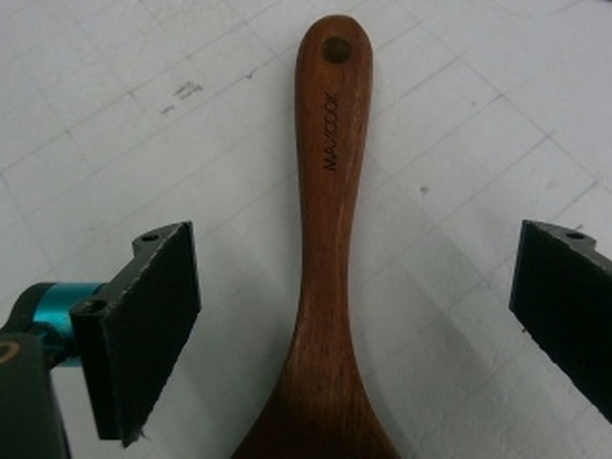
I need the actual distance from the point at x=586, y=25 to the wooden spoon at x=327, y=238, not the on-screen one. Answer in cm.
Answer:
Roughly 12.6 cm
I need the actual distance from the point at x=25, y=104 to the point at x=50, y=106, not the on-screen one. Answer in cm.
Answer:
Roughly 0.9 cm
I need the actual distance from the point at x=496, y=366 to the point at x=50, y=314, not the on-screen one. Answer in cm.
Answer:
Roughly 10.1 cm
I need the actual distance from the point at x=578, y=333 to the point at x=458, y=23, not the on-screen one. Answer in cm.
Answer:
Roughly 11.3 cm
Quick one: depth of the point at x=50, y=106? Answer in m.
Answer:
Roughly 0.139 m
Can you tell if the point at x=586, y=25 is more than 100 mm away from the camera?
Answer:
Yep
